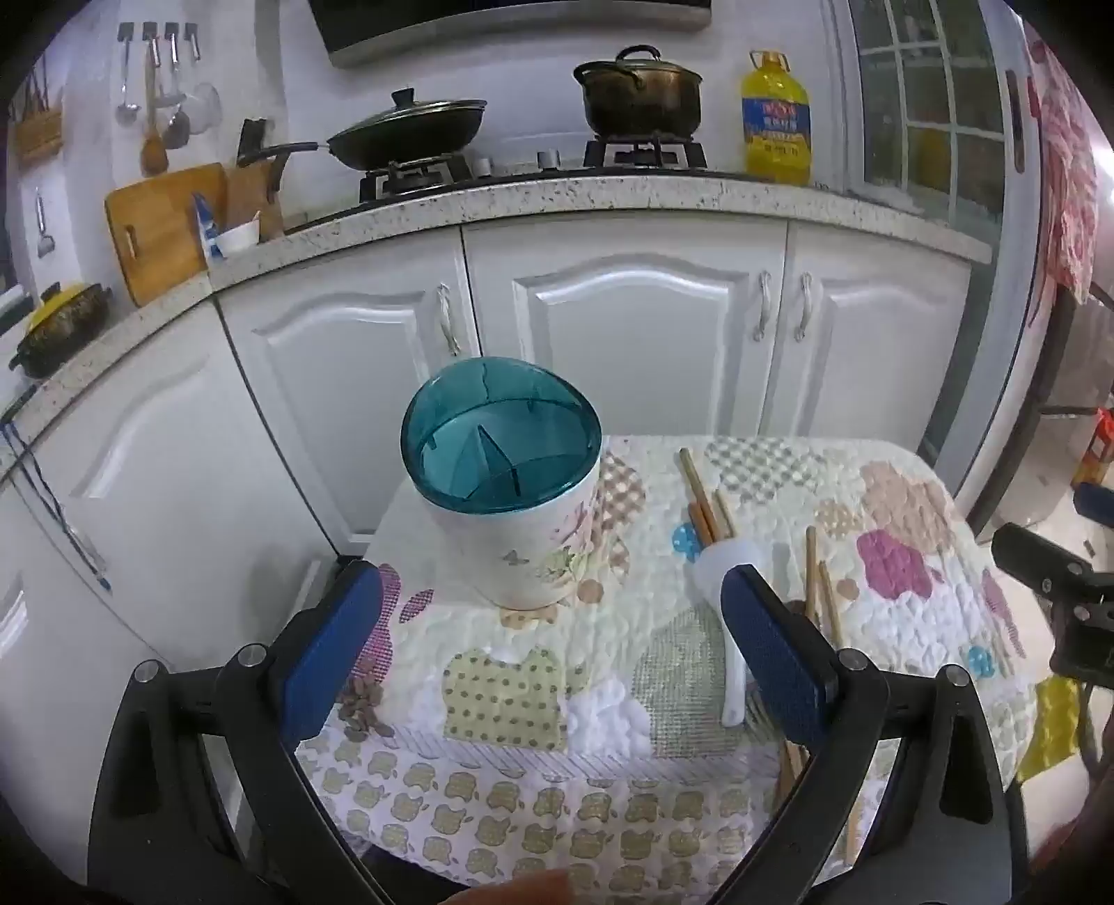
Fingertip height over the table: 15.4 centimeters
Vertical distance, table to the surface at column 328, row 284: 16.7 centimeters
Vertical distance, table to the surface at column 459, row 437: 9.9 centimeters
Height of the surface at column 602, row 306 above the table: 7.7 centimeters
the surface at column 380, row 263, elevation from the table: 17.9 centimeters
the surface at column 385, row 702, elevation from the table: 0.0 centimeters
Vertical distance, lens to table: 26.1 centimeters
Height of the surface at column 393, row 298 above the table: 12.5 centimeters
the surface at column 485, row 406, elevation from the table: 10.9 centimeters
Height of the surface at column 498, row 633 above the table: 0.0 centimeters
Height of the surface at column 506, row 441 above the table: 8.7 centimeters
